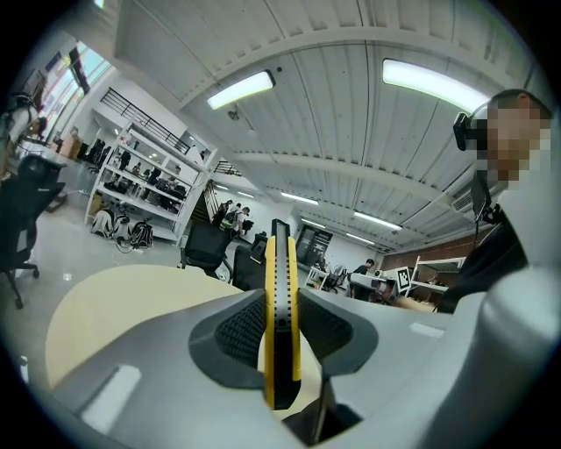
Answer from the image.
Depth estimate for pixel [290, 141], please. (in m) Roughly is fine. About 2.27 m.
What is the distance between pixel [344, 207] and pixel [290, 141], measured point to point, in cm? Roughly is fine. About 265 cm.
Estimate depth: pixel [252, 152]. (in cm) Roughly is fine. About 317 cm.
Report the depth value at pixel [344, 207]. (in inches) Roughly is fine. About 153 in.
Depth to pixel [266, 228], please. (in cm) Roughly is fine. About 524 cm.
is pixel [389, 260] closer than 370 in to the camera Yep.
